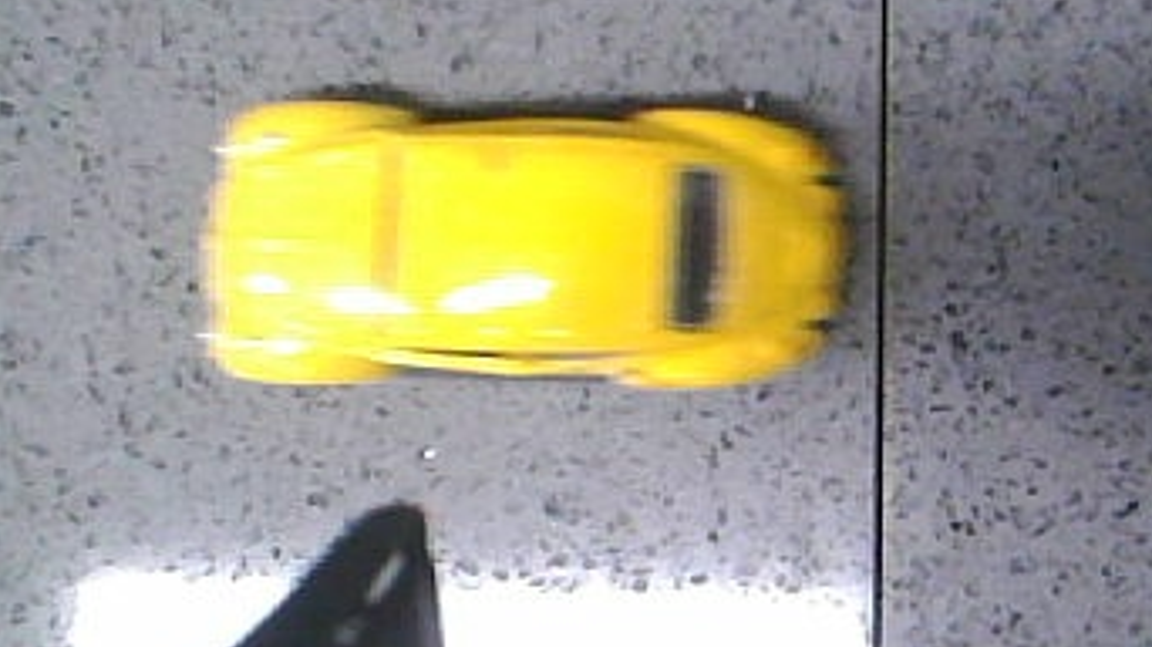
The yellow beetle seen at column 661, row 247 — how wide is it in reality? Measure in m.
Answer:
0.044 m
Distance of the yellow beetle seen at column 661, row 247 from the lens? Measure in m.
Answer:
0.266 m
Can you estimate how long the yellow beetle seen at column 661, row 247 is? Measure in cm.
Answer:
10.6 cm
